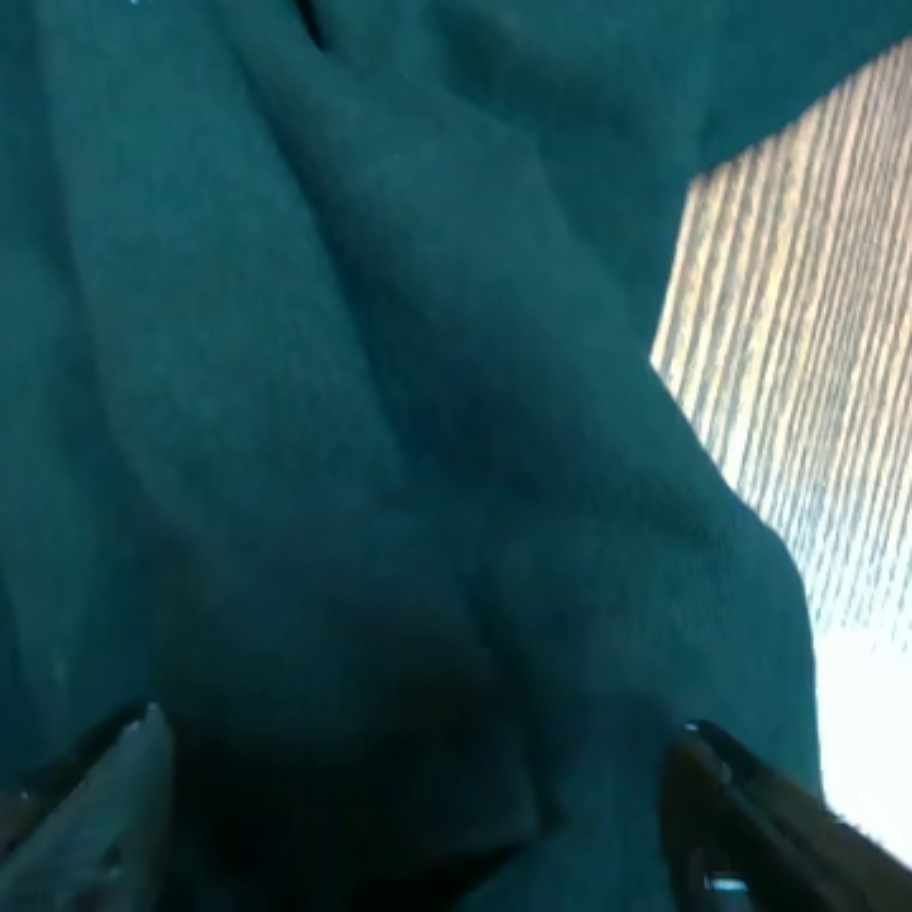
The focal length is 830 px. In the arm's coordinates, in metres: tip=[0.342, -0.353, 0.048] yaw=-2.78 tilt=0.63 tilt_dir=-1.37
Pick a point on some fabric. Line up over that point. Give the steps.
Fabric: at (355, 523)
Where the gripper would land: (397, 719)
Offset right in the picture ≈ -0.006 m
Offset up in the picture ≈ 0.028 m
Picture right, in the arm's axes = (cos(yaw), sin(yaw)) = (cos(-2.78), sin(-2.78)) = (-0.935, -0.354)
Picture up, in the arm's axes = (-sin(yaw), cos(yaw)) = (0.354, -0.935)
Move = offset right * picture right + offset up * picture up = -0.006 * (-0.935, -0.354) + 0.028 * (0.354, -0.935) = (0.016, -0.024) m
New position = tip + move = (0.342, -0.353) + (0.016, -0.024) = (0.358, -0.377) m
Distance to move = sqrt(0.016^2 + (-0.024)^2) = 0.029 m
Lined up to begin with (within 0.02 m)? 0.029 >= 0.02, so no
